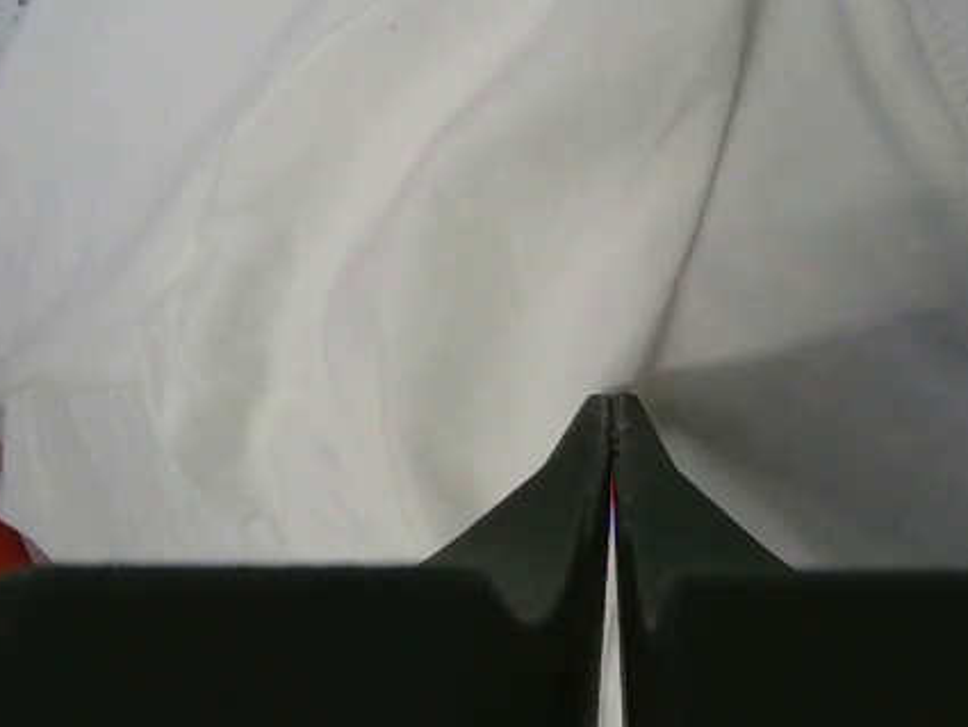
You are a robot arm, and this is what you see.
Query: Is the white cloth seen at column 718, row 78 located on the left relative to the gripper in this image? Write 1 for yes and 0 for no.
Result: 0
Query: How far past the fingertips, in the pointing direction, is the white cloth seen at column 718, row 78, in mm?
Result: Around 20 mm.
